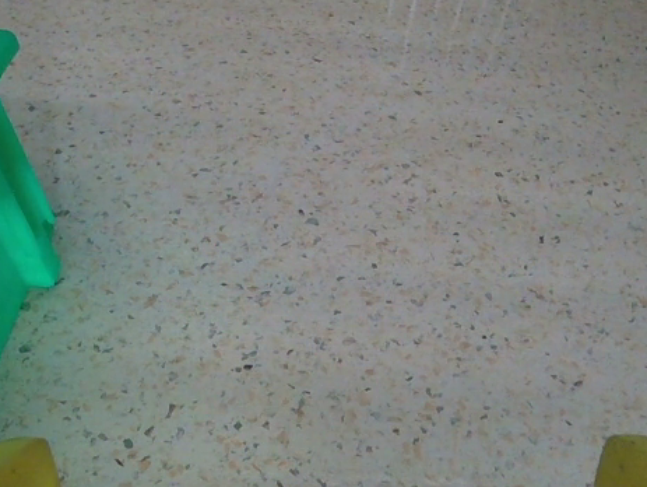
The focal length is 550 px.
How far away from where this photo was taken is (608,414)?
0.178m

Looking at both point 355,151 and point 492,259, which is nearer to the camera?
point 492,259

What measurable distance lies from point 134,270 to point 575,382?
0.162 metres

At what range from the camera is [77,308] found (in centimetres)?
19.0

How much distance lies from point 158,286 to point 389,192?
10.4 cm

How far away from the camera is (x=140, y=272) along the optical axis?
202 mm

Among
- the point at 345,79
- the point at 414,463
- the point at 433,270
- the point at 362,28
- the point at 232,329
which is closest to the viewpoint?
the point at 414,463

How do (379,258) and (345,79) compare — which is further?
(345,79)

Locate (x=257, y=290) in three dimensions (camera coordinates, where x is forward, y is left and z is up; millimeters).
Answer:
(201, 24, -17)

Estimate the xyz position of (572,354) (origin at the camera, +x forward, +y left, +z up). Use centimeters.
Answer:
(19.3, -8.8, -3.9)

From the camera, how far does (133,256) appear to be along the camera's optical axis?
8.13 inches

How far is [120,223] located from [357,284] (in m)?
0.097

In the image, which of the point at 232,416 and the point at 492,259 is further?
the point at 492,259

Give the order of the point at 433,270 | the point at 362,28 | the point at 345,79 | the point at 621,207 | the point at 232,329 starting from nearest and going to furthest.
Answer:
the point at 232,329
the point at 433,270
the point at 621,207
the point at 345,79
the point at 362,28

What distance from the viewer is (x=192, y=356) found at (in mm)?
182

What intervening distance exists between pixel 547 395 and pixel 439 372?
3.6 centimetres

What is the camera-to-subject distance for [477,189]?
24.4cm

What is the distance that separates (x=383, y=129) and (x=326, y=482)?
0.167m

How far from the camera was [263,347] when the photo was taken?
0.609 ft

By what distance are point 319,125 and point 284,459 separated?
15.9 cm

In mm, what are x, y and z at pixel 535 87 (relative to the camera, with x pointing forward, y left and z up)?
(299, -115, 84)

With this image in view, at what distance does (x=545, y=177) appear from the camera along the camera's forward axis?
0.252m

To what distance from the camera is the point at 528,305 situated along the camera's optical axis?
0.205m
